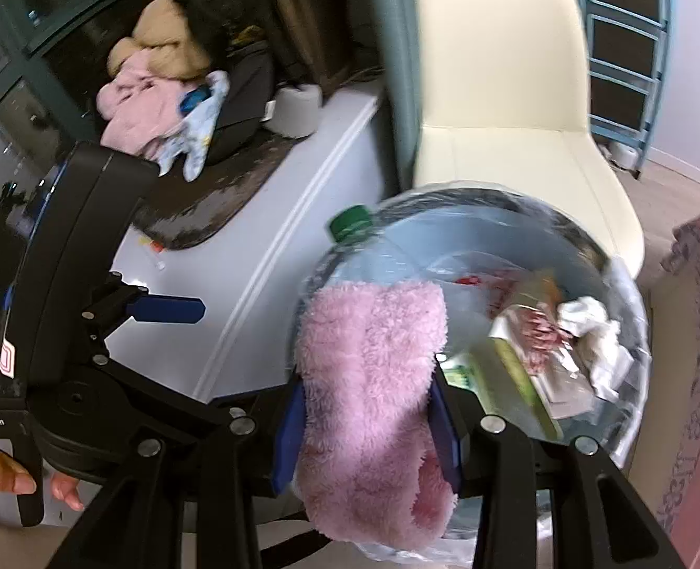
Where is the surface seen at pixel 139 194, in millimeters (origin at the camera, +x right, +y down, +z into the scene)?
(-58, -25, 72)

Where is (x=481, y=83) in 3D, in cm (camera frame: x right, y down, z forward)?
(26.2, -41.3, 52.0)

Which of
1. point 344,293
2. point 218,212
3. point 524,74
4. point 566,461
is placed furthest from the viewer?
point 524,74

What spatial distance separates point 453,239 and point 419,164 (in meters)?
0.360

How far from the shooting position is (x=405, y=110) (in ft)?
1.684

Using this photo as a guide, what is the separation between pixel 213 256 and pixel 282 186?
0.463ft

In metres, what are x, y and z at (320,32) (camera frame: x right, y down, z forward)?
(-0.052, -0.392, 0.385)

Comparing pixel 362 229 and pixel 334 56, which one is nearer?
pixel 362 229

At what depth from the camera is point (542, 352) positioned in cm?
15.7

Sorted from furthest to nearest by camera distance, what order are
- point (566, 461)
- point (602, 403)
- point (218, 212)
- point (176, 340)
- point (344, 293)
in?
1. point (218, 212)
2. point (176, 340)
3. point (602, 403)
4. point (344, 293)
5. point (566, 461)

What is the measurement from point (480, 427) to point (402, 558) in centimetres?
12.7

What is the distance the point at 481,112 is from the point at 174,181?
62.2 cm

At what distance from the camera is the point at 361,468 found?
0.088 m

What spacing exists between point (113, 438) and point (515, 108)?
30.21 inches

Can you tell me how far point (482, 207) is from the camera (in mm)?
228

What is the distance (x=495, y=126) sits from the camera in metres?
0.594

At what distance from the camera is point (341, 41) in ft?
1.483

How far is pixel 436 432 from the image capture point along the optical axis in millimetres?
85

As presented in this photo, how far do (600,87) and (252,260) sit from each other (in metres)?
1.310

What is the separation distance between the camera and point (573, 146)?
521mm

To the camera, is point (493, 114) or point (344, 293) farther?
point (493, 114)

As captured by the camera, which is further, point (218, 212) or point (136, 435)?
point (218, 212)

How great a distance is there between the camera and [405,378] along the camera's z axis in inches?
3.70
